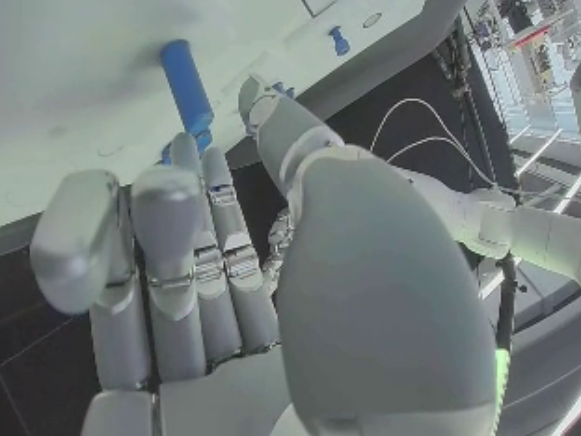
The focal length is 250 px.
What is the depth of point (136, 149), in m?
0.20
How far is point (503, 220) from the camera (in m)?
0.40
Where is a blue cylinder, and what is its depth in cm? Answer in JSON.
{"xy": [187, 90], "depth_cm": 11.2}
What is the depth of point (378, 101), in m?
0.68
